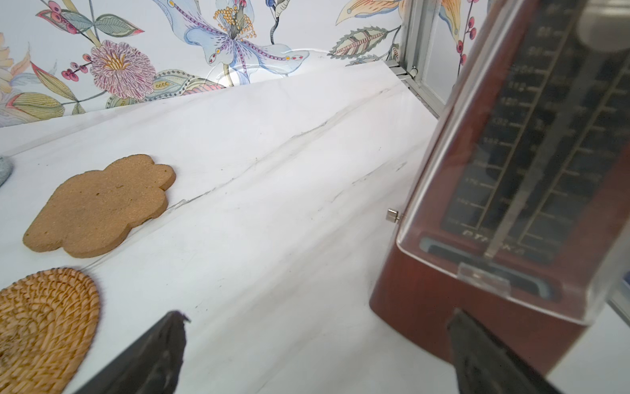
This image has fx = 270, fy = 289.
The estimated depth of point column 493, row 165 from the camera is 4 inches.
A string stretched from point column 309, row 256 to point column 493, row 165 would measure 6 inches.
Along the camera's viewing axis, point column 94, row 255 is 9 inches out.
The depth of point column 309, row 256 is 8 inches.
